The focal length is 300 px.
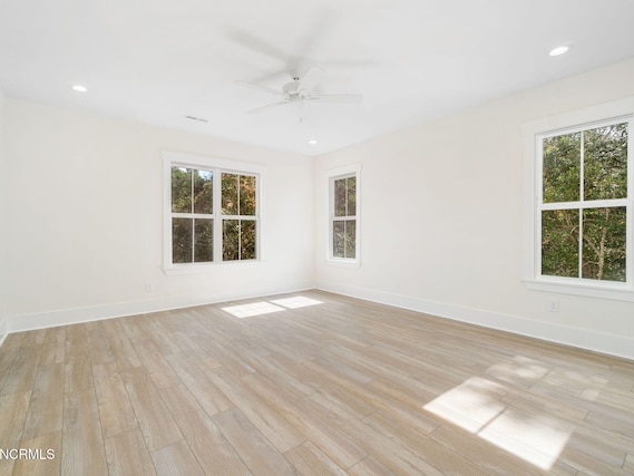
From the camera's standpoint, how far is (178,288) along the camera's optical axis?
4689mm

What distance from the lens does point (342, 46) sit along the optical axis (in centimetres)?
263

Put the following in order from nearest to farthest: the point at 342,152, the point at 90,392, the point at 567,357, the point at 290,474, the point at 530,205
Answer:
1. the point at 290,474
2. the point at 90,392
3. the point at 567,357
4. the point at 530,205
5. the point at 342,152

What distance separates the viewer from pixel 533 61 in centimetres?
292

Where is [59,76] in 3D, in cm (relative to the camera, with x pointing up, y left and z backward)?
(165, 263, -304)

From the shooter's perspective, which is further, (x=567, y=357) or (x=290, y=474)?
(x=567, y=357)

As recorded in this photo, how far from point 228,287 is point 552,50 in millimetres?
5044

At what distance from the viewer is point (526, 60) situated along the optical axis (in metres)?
2.90

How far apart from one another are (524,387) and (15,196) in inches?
218

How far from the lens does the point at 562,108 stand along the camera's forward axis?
10.8 ft

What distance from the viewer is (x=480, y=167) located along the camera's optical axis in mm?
3907

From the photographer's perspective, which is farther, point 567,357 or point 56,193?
point 56,193

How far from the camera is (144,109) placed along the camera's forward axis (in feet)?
12.8

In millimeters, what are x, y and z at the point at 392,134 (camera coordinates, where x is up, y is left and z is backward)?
(1674, -1214, -4933)

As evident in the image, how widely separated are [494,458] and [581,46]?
3300mm

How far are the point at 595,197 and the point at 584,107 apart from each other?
92cm

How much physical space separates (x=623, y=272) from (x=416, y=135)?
9.42ft

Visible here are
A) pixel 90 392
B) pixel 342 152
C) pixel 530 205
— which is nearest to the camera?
pixel 90 392

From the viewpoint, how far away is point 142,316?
4.22 metres

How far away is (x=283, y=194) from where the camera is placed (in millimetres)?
5951

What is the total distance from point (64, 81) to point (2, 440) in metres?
3.29

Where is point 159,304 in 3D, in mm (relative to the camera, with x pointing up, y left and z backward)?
(-997, 2356, -4501)

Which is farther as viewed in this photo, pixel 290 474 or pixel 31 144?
pixel 31 144
